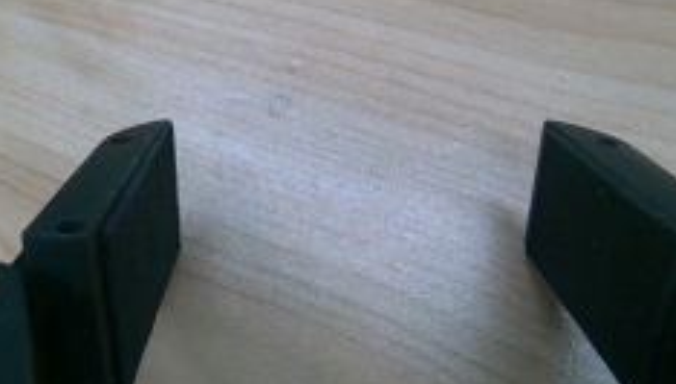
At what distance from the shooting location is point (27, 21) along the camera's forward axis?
0.13 meters

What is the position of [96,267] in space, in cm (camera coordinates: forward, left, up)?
(6.6, 2.6, -0.8)

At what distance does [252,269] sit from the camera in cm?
10.7

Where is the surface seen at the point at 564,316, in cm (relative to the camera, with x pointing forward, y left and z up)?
(10.7, -3.7, -2.0)

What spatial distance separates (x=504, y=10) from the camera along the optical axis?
133 millimetres

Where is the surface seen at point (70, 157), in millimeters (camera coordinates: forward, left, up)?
(114, 50, 6)

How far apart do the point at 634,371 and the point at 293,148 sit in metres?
0.07

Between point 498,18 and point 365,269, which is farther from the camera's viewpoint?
point 498,18

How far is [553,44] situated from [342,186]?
0.180 feet

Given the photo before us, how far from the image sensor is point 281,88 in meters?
0.12

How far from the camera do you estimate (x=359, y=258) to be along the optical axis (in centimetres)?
10.9

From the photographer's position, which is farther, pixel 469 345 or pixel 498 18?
pixel 498 18

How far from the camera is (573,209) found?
0.09 meters

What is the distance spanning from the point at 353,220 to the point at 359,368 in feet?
0.08

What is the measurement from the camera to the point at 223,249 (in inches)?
4.27

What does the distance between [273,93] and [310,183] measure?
21mm

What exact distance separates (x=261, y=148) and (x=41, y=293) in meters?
0.06

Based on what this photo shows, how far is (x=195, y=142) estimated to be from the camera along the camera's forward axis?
0.382 feet

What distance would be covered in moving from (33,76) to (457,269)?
0.295 feet

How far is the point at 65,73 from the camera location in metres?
0.12

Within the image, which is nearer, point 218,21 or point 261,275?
point 261,275
